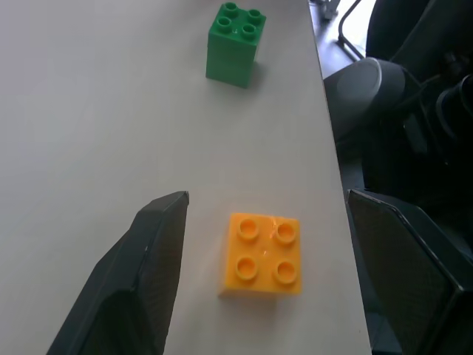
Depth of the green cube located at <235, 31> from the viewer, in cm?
Estimated at 17.5 centimeters.
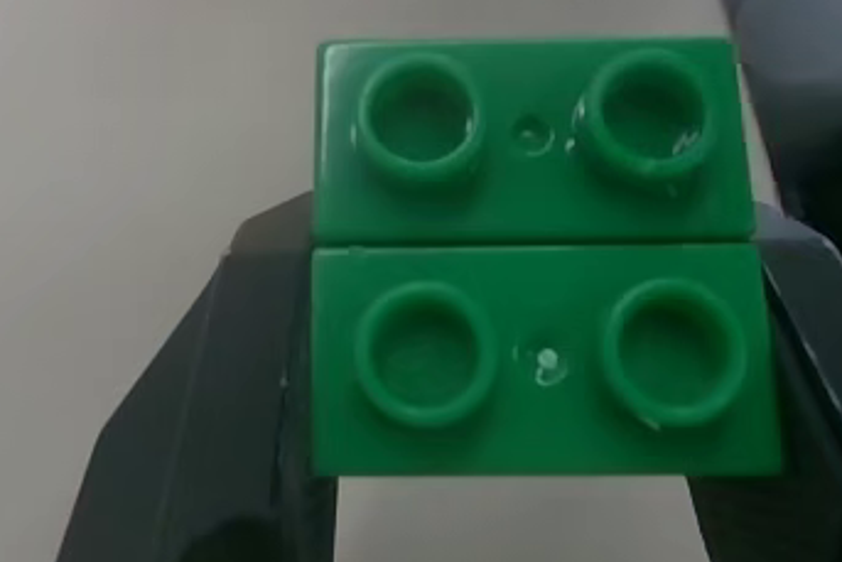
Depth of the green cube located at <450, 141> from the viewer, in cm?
Estimated at 7.7 centimeters.
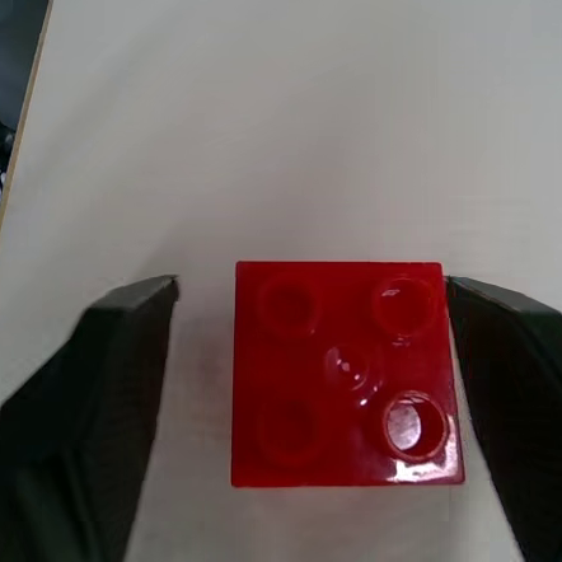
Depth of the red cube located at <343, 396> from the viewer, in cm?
Estimated at 7.6 centimeters.
